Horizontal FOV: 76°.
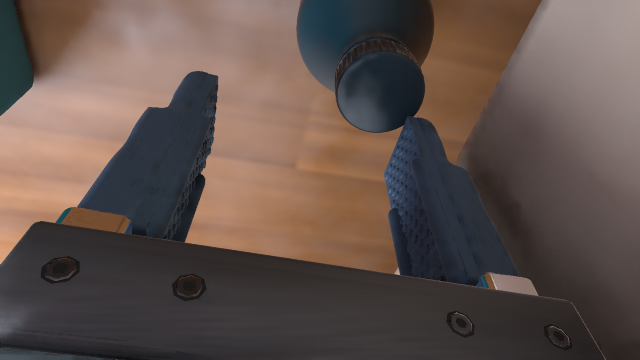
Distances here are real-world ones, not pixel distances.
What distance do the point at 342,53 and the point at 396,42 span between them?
0.027 m

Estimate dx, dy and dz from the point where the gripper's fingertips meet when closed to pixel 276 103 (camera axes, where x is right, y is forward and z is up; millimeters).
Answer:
(-32, 192, 46)

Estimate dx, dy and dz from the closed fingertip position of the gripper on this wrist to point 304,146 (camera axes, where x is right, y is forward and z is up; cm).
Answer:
(-1.0, 22.1, 1.2)

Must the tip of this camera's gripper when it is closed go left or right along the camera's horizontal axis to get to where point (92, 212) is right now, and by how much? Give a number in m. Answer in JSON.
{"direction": "left", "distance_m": 0.039}

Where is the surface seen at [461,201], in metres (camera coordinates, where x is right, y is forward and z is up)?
(0.039, 0.111, -0.006)

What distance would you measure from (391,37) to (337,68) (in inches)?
1.06

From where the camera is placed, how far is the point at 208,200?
1.330ft

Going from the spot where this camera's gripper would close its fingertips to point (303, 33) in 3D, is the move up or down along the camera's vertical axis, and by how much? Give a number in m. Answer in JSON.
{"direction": "up", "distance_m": 0.050}

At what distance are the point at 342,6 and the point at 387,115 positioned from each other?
0.185 ft

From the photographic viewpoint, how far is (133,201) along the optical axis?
0.083 metres

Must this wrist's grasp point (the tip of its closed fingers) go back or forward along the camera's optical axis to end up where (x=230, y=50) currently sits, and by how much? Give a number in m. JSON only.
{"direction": "forward", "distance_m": 0.161}

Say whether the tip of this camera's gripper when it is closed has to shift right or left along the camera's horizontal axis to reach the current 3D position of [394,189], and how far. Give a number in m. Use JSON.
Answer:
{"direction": "right", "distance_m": 0.031}

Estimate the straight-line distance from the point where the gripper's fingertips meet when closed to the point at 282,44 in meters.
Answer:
0.183

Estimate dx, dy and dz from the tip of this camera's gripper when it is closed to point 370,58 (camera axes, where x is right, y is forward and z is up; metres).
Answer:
(0.021, -0.016, 0.022)

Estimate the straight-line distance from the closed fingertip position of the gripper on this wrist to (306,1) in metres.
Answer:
0.072

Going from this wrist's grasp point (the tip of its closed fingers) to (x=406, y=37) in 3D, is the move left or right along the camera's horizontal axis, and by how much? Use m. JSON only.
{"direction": "right", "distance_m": 0.040}

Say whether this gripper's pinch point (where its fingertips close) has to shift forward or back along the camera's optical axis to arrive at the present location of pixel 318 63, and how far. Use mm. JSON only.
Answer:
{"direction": "forward", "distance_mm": 37}

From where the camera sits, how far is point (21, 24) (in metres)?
0.291

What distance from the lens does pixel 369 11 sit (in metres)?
0.166

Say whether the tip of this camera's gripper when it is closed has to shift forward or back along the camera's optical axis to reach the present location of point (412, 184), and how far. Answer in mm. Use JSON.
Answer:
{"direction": "back", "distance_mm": 22}
